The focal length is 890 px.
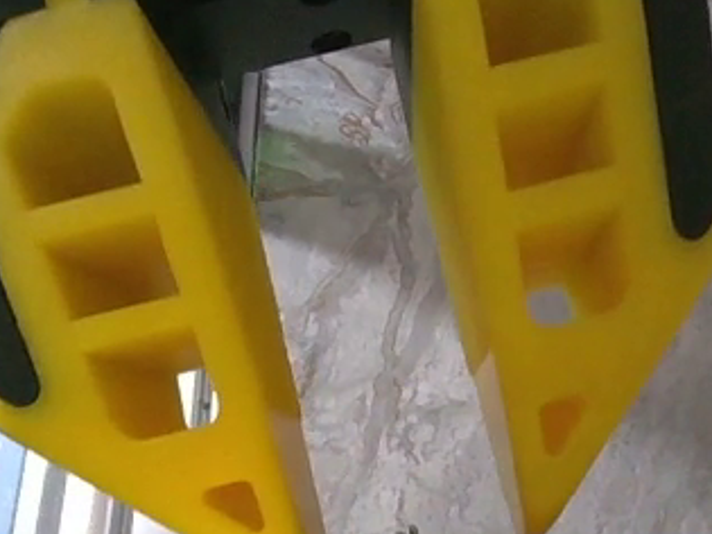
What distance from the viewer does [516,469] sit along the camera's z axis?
0.089m

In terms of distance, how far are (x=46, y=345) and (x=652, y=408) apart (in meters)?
0.384

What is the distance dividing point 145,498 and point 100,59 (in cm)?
4.2

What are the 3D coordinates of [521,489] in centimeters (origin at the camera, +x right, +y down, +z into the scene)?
(1.7, 2.3, 8.9)

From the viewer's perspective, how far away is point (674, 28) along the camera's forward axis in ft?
0.275

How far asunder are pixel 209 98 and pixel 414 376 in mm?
313

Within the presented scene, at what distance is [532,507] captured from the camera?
0.089 m

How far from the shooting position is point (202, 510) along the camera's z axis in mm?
88

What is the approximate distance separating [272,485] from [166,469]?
1.1 centimetres

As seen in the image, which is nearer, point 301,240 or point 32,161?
point 32,161

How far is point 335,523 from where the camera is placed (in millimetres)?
381

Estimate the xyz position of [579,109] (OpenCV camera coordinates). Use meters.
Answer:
(0.022, -0.015, 0.087)

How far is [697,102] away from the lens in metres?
0.085

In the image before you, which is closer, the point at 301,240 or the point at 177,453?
the point at 177,453

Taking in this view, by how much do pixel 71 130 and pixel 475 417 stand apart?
346 mm

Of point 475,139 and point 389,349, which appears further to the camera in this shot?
point 389,349

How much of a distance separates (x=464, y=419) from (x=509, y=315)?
33.5 cm

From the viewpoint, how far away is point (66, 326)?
0.085 meters

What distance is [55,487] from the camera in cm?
38.3

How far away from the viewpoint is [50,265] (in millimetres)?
85

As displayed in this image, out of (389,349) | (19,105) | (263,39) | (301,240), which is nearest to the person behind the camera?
(19,105)

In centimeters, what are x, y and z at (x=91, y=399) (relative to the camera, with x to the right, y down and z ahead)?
(-2.5, 1.3, 8.6)

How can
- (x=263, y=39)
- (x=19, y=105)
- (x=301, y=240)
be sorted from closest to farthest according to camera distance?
(x=19, y=105), (x=263, y=39), (x=301, y=240)
